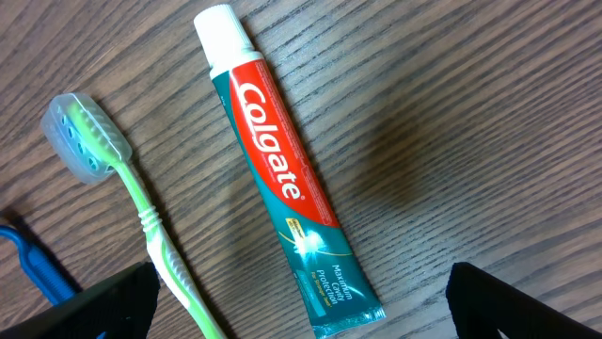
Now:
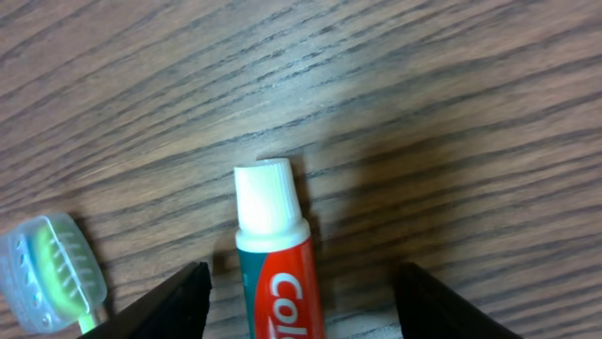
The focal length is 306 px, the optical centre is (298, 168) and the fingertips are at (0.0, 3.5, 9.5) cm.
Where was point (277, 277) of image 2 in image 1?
[243, 87]
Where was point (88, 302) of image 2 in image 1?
[120, 154]
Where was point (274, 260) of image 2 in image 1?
[236, 73]
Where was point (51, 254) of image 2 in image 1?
[83, 119]
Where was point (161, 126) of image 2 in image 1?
[137, 6]
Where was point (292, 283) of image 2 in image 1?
[255, 91]
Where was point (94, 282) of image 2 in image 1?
[120, 142]
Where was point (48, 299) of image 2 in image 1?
[90, 147]
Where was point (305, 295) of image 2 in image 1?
[267, 99]
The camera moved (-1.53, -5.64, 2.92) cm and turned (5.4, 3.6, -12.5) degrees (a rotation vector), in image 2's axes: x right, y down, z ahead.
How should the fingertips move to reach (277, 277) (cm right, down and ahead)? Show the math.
In image 1: (243, 87)
Lens distortion: small
Without the rotation = (243, 87) rotated by (-5.4, -3.6, 12.5) degrees = (240, 104)
Shift in y = 104 − 277 = -173 px
Pixels from centre = 104 − 168 = -64 px
Depth = (focal length × move down − pixels from centre × move ahead) / shift = (306 × (-5.64) − (-64) × 2.92) / (-173) = (-1725.84 − (-186.88)) / (-173) = -1538.96 / (-173) = 8.9 cm
Right of the camera = (x − centre x) × depth / focal length = (277 − 298) × 8.9 / 306 = -0.6 cm
Down from the camera = (y − centre y) × depth / focal length = (277 − 168) × 8.9 / 306 = 3.2 cm
From the fingertips = (right, down, depth) − fingertips = (-0.6, 3.2, 8.9) − (0.0, 3.5, 9.5) = (-0.6, -0.3, -0.6) cm
Is that point where the fingertips would close? yes
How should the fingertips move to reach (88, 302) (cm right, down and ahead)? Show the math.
In image 1: (120, 154)
Lens distortion: small
Without the rotation = (120, 154) rotated by (-5.4, -3.6, 12.5) degrees = (99, 141)
Shift in y = 141 − 302 = -161 px
Pixels from centre = 141 − 168 = -27 px
Depth = (focal length × move down − pixels from centre × move ahead) / shift = (306 × (-5.64) − (-27) × 2.92) / (-161) = (-1725.84 − (-78.84)) / (-161) = -1647 / (-161) = 10.2 cm
Right of the camera = (x − centre x) × depth / focal length = (88 − 298) × 10.2 / 306 = -7.0 cm
Down from the camera = (y − centre y) × depth / focal length = (302 − 168) × 10.2 / 306 = 4.5 cm
From the fingertips = (right, down, depth) − fingertips = (-7.0, 4.5, 10.2) − (0.0, 3.5, 9.5) = (-7.0, 1.0, 0.7) cm
Is that point where the fingertips would close? no
